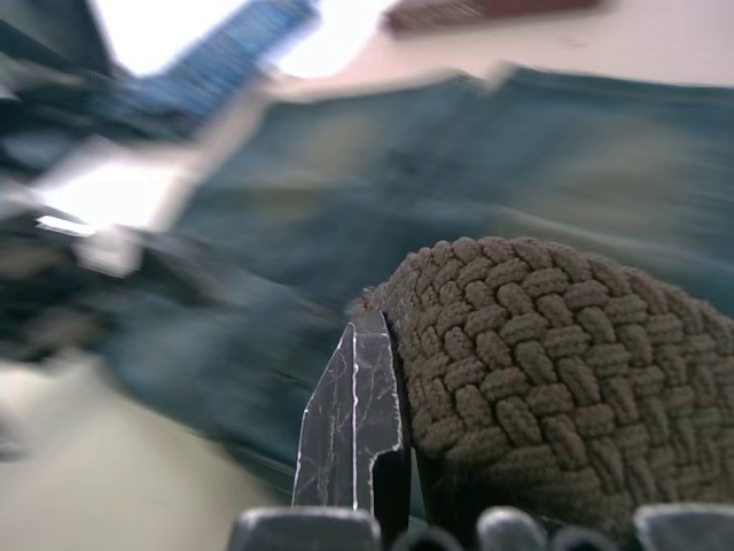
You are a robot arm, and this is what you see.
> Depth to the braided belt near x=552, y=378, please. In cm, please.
6.2 cm
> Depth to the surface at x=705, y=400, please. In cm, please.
6.2 cm
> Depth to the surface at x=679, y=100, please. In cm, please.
29.5 cm
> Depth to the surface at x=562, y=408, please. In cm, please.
6.0 cm
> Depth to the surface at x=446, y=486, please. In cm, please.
6.1 cm
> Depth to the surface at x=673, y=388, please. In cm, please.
6.2 cm
